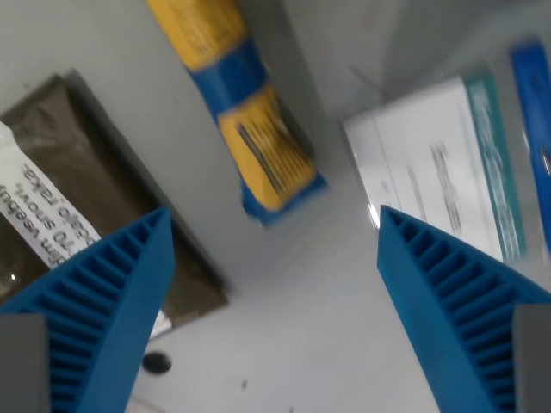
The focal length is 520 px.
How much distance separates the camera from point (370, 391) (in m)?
0.32

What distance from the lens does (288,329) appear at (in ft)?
1.00

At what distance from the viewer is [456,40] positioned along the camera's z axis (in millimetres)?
240

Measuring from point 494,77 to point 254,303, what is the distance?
0.562 feet

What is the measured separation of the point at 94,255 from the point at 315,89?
0.530 ft

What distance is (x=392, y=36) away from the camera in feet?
0.79

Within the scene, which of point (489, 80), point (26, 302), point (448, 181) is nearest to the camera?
point (26, 302)

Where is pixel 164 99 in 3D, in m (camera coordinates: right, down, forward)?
(-0.055, -0.054, 0.252)

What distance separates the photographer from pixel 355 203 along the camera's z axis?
0.27 m

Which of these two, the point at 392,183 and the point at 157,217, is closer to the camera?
the point at 157,217

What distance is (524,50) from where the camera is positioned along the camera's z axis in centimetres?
24.2

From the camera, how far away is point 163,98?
0.25m

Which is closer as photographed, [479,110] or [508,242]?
[479,110]

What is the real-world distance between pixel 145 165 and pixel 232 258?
6.8 centimetres

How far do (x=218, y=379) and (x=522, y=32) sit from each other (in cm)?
25.0

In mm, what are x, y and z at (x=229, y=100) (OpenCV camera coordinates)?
(-20, -47, 219)

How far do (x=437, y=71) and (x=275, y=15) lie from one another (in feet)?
0.26

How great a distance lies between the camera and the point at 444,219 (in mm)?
276

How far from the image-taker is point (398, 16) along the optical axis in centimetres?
23.6

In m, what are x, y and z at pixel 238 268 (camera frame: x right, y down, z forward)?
(-0.022, 0.032, 0.290)

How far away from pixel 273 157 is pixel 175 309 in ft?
0.37

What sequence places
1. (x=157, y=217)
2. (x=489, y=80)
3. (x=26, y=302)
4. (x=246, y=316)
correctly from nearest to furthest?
1. (x=26, y=302)
2. (x=157, y=217)
3. (x=489, y=80)
4. (x=246, y=316)

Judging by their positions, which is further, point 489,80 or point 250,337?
point 250,337
